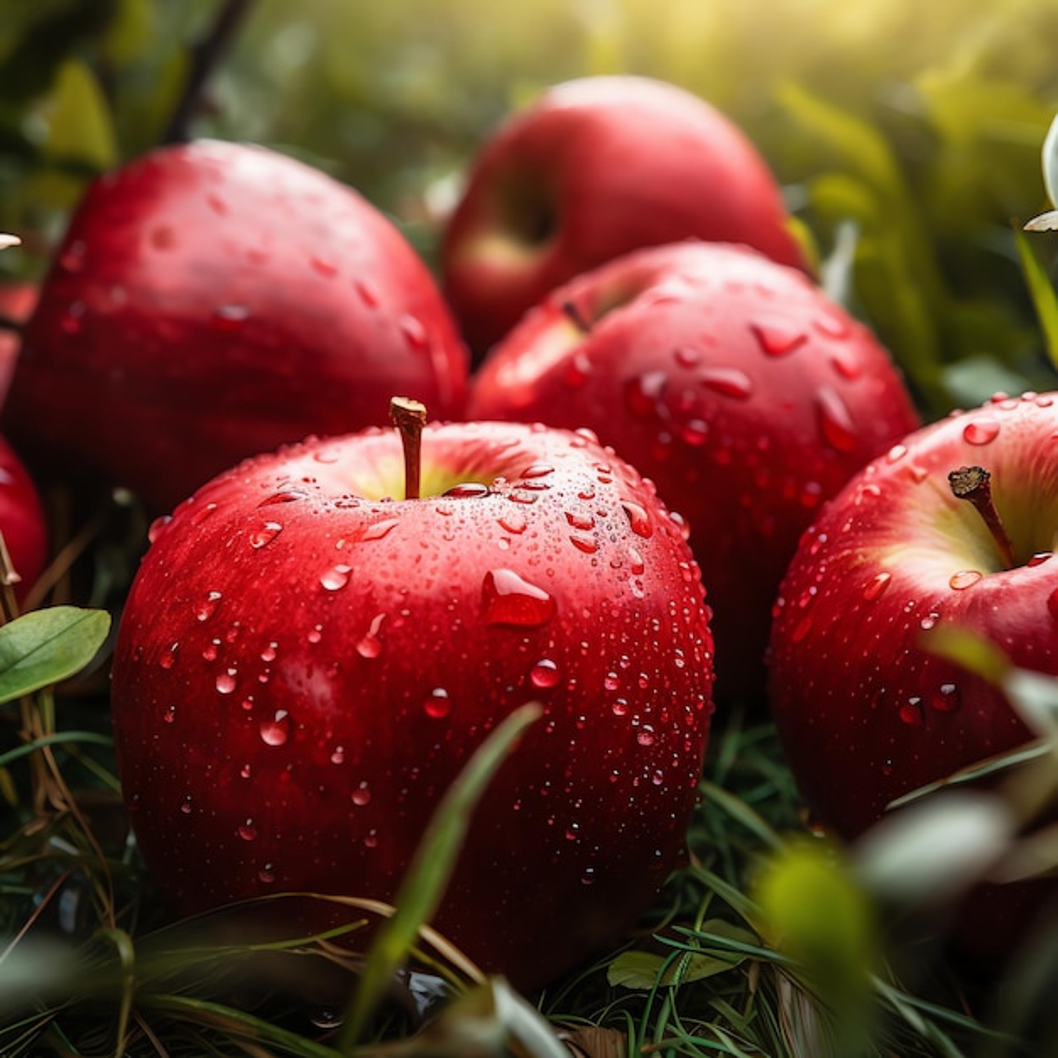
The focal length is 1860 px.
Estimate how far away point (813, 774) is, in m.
0.28
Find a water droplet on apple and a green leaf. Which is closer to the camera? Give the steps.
Water droplet on apple: pixel (514, 599), depth ≈ 25.3 cm
Green leaf: pixel (433, 869), depth ≈ 19.3 cm
Depths: 19.3 < 25.3
Closer: green leaf
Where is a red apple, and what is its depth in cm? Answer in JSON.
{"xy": [413, 673], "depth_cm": 24.9}
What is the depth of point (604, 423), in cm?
32.6
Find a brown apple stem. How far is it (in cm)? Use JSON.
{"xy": [982, 504], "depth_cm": 26.5}
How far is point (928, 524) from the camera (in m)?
0.28
